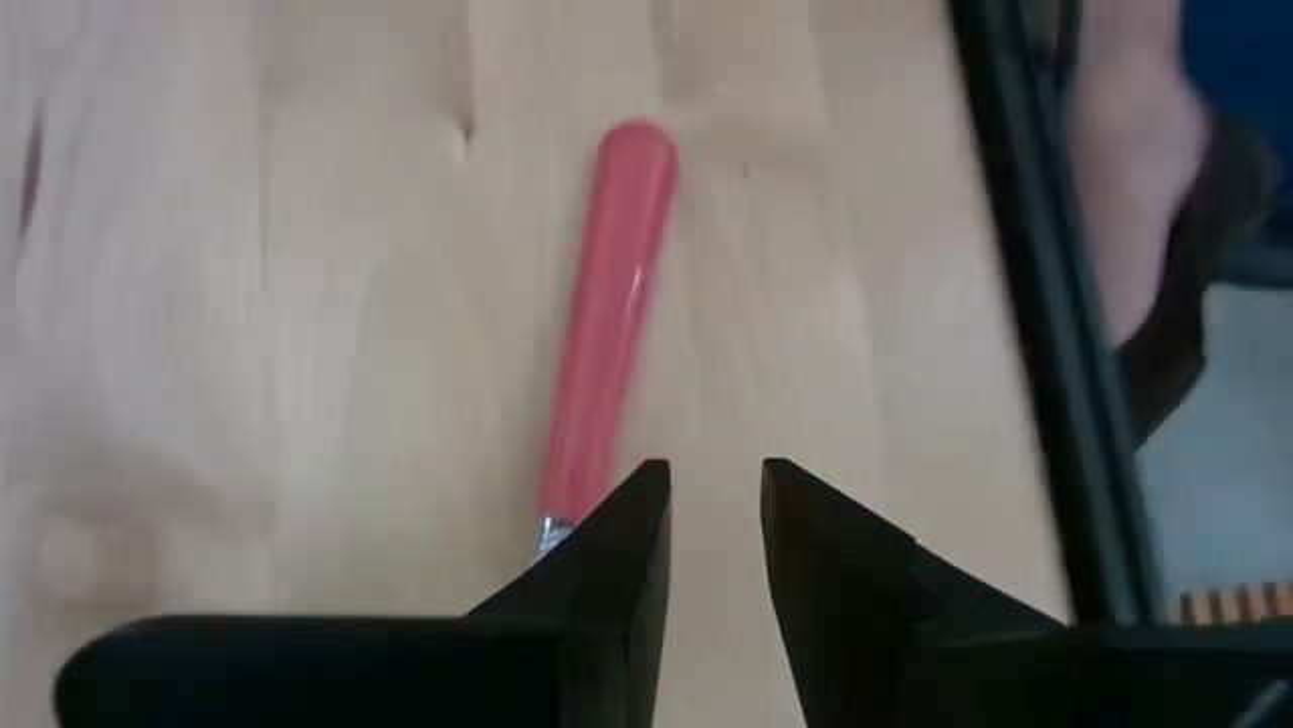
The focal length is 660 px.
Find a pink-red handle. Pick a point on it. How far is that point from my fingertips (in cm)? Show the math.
Where the fingertips would meet: at (712, 484), depth ≈ 11.0 cm
Pink-red handle: at (605, 322), depth ≈ 15.4 cm
Ahead = object depth − fingertip depth = 15.4 − 11.0 = 4.4 cm
Right of the fingertips ≈ -2.1 cm
Down from the fingertips ≈ -3.0 cm
Distance = √(ahead² + right² + down²) = √(4.4² + (-2.1)² + (-3.0)²) = 5.7 cm
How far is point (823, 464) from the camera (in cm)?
16.8
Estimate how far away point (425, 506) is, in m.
0.145
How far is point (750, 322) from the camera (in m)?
0.170
